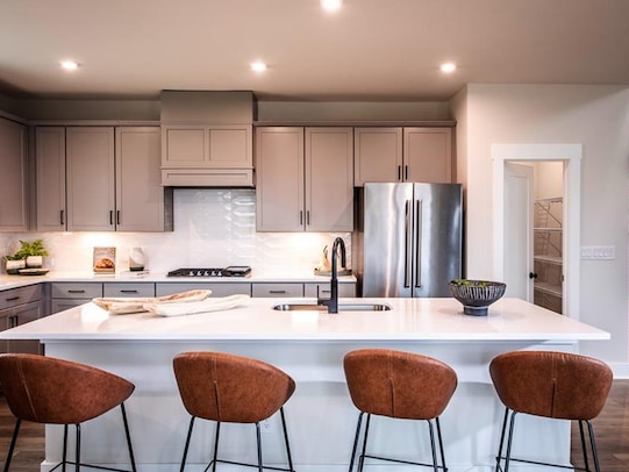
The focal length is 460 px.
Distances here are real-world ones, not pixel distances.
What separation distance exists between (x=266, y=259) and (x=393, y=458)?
2711mm

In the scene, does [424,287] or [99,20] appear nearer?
[99,20]

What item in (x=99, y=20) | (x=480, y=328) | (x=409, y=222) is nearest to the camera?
(x=480, y=328)

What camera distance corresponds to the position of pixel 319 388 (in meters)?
2.35

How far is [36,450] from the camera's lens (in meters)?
2.81

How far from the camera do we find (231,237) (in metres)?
4.74

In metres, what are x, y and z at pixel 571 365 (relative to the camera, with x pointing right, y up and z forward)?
(1.03, -0.52, 1.83)

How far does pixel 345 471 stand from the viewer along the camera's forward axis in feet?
7.80

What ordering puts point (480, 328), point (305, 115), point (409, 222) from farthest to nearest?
point (305, 115) > point (409, 222) > point (480, 328)

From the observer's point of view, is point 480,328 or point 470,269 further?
point 470,269

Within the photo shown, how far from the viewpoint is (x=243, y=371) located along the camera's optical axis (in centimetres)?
183

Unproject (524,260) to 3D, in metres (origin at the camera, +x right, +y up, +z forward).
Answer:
(2.01, -0.24, 4.37)

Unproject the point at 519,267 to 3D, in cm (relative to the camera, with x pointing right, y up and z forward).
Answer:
(193, -30, 433)

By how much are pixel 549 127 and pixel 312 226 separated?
233cm

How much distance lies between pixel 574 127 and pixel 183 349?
382 cm

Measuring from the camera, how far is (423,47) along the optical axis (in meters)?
3.21

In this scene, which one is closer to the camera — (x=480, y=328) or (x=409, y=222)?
(x=480, y=328)

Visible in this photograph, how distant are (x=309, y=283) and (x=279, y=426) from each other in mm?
1852

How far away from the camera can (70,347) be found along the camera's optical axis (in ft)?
7.63

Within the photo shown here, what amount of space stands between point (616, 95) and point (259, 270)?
3709mm

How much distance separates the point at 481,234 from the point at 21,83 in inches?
169

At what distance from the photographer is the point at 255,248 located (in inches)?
187

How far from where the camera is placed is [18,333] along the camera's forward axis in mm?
2065
